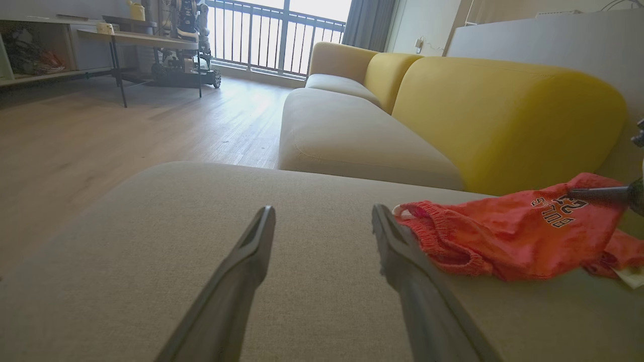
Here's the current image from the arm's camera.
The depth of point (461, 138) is 0.87 m.
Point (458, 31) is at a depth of 1.61 m.
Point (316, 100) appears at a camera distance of 1.22 m.
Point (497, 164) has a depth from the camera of 0.71 m.
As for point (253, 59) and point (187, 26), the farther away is point (253, 59).
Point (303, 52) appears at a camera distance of 3.65 m.
